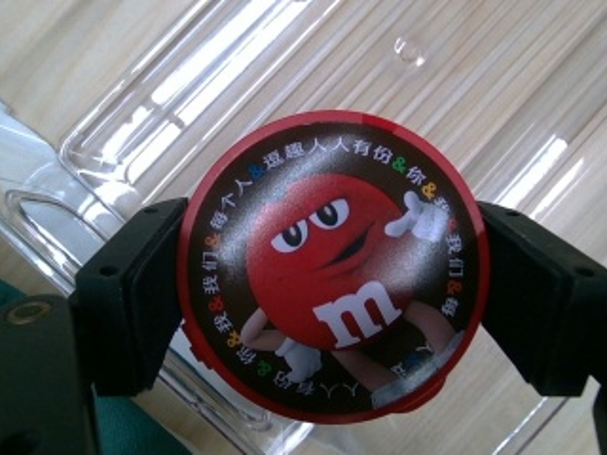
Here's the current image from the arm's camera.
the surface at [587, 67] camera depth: 17.2 cm
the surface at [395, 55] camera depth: 17.0 cm
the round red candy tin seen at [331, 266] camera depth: 7.7 cm
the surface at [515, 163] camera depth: 17.0 cm
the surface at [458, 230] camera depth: 8.0 cm
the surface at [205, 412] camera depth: 16.3 cm
